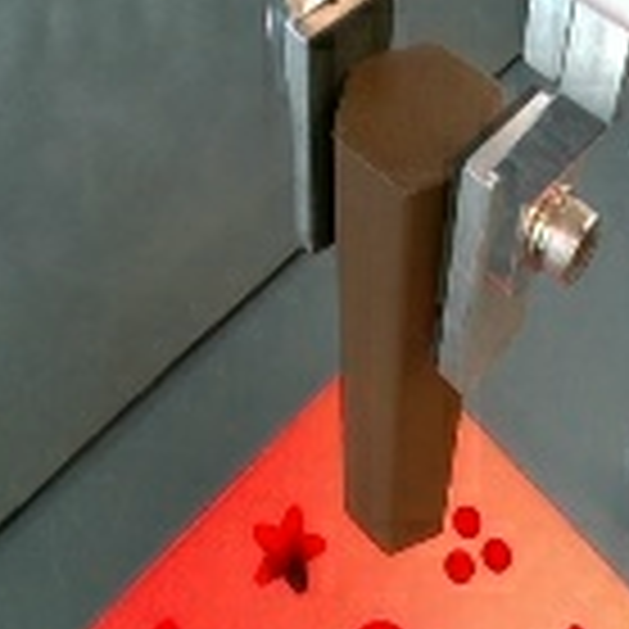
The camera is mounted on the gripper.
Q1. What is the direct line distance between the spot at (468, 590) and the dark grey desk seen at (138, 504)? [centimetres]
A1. 20.3

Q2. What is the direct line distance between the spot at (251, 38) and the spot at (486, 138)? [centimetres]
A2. 39.1

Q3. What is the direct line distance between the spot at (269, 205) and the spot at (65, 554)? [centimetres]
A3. 21.5

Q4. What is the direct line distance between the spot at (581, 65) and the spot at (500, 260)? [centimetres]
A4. 2.7

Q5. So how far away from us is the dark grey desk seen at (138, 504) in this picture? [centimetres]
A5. 42.8

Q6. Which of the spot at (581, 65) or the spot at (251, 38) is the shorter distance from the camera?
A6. spot at (581, 65)

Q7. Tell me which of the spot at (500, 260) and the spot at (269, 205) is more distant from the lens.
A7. spot at (269, 205)

